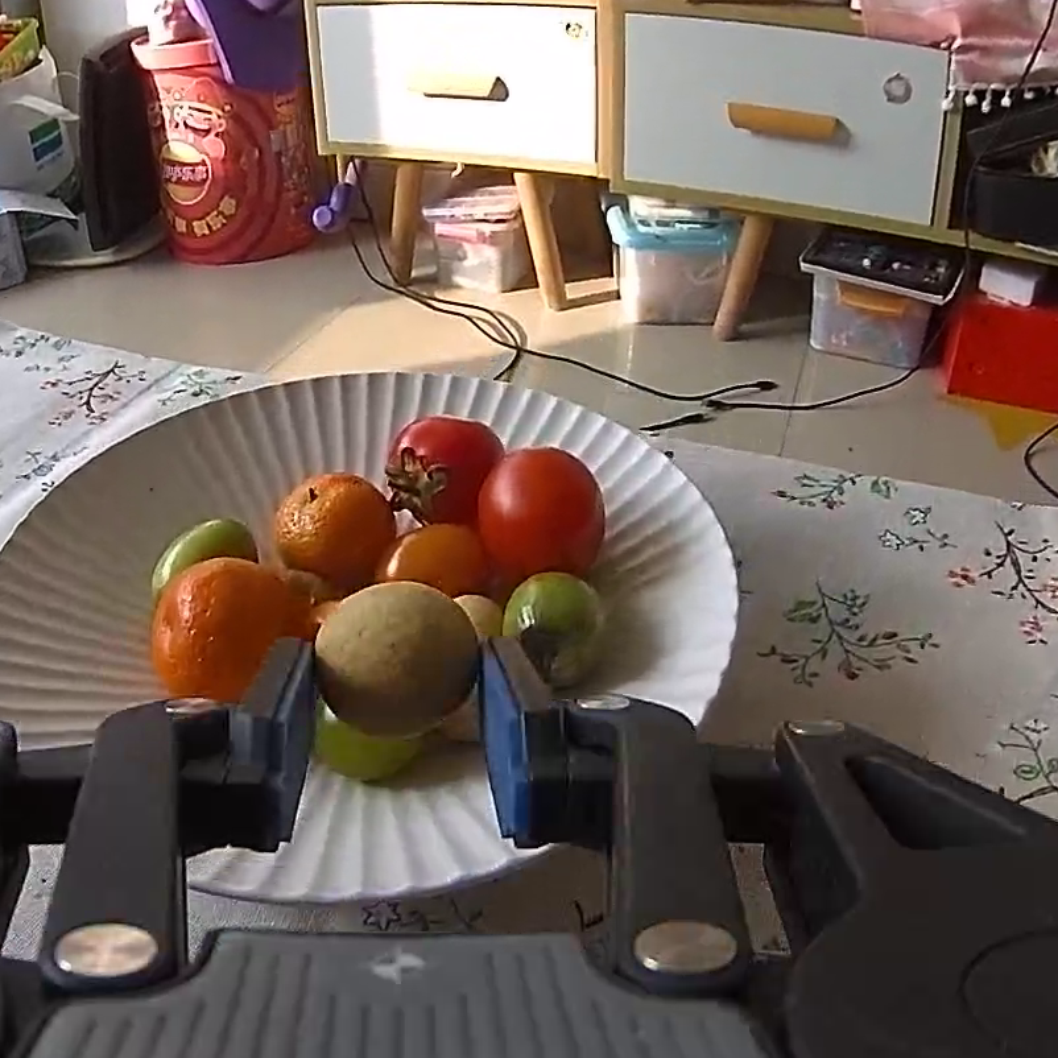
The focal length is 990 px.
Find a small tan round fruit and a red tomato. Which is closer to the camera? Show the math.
Small tan round fruit: at (397, 648), depth ≈ 13.6 cm
Red tomato: at (544, 512), depth ≈ 25.9 cm
Comparison: 13.6 < 25.9
Closer to the camera: small tan round fruit
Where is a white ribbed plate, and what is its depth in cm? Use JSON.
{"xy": [60, 648], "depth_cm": 25.4}
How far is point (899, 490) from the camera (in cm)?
32.2
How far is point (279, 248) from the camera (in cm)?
142.6
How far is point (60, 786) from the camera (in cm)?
8.8
